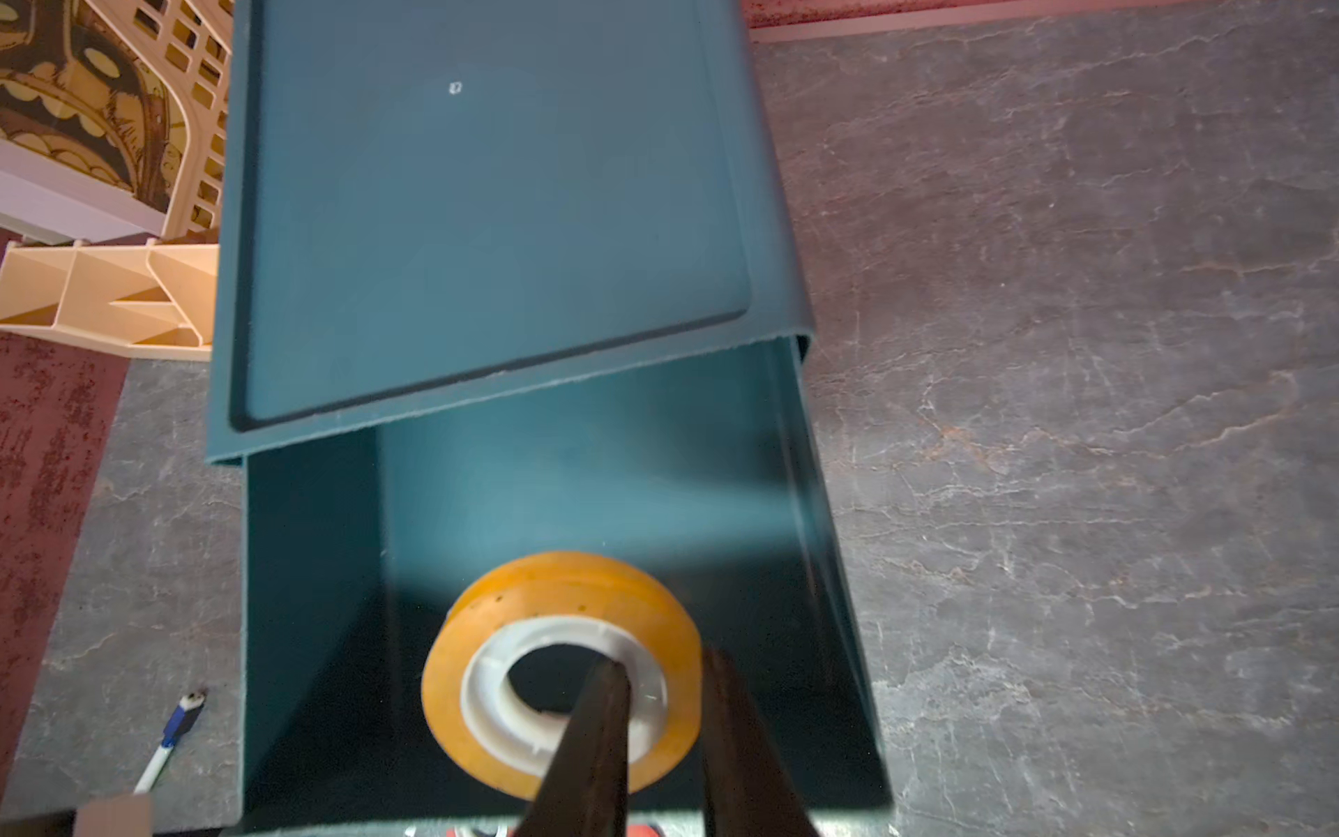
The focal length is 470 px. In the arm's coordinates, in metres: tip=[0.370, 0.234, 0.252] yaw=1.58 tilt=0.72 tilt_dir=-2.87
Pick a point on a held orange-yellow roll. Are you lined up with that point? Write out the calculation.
Held orange-yellow roll: pixel (572, 583)
Spot straight below the gripper: (663, 677)
Gap right in the picture ≈ -0.015 m
Gap up in the picture ≈ 0.018 m
Picture right, in the arm's axes = (cos(yaw), sin(yaw)) = (cos(1.58), sin(1.58)) = (-0.009, 1.000)
Picture up, in the arm's axes = (-sin(yaw), cos(yaw)) = (-1.000, -0.009)
Move = gap right × picture right + gap up × picture up = -0.015 × (-0.009, 1.000) + 0.018 × (-1.000, -0.009) = (-0.018, -0.015) m
New position = tip + move = (0.370, 0.234) + (-0.018, -0.015) = (0.352, 0.219) m
Distance to move = √((-0.018)² + (-0.015)²) = 0.023 m
Lined up (within 0.02 m)? 0.023 ≥ 0.02, so no
